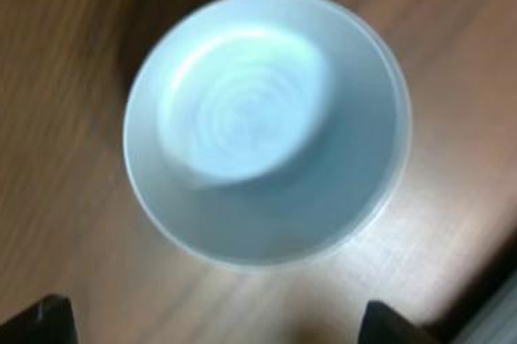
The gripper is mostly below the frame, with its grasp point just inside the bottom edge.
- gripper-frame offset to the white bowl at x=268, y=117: 1 in to the right; 0 in up; 6 in forward.
